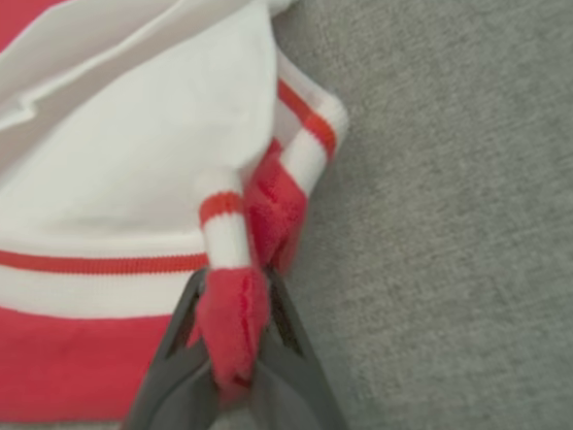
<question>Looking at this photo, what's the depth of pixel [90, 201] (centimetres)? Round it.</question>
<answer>roughly 10 cm</answer>
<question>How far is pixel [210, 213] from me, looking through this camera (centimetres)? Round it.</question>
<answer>roughly 9 cm</answer>
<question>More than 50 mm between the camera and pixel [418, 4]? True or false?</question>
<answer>true</answer>
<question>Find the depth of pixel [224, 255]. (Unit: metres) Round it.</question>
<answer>roughly 0.09 m</answer>
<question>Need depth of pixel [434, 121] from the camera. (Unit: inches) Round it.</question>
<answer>roughly 4 in</answer>
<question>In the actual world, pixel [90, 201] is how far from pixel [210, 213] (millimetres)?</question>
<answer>roughly 31 mm</answer>
